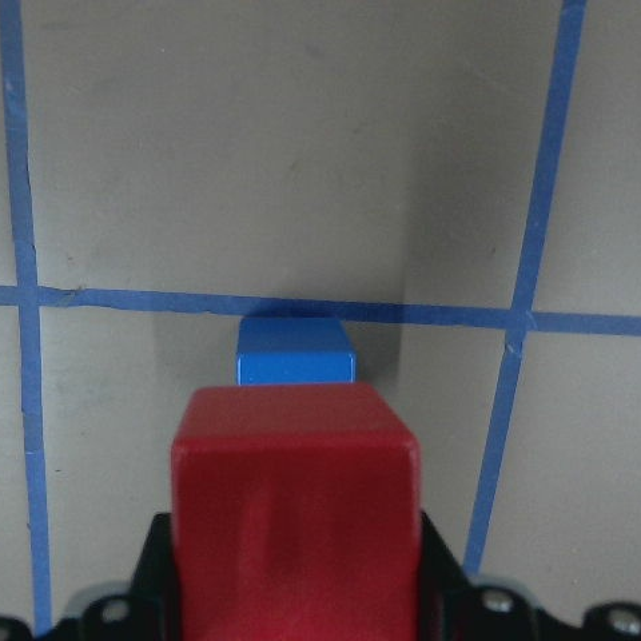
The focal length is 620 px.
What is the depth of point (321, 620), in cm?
13.0
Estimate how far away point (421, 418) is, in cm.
31.7
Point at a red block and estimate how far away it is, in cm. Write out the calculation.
Location: (297, 488)
Edges: (172, 512), (418, 512)
Span in the image = 418 − 172 = 246 px
Physical span ≈ 5.1 cm
Distance from the camera = focal length × physical span ÷ span in the image = 620 × 5.1 ÷ 246 = 12.9 cm
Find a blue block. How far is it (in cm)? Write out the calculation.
Location: (282, 350)
Edges: (238, 351), (353, 351)
Span in the image = 353 − 238 = 115 px
Physical span ≈ 4.8 cm
Distance from the camera = focal length × physical span ÷ span in the image = 620 × 4.8 ÷ 115 = 25.9 cm
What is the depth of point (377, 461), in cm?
12.8
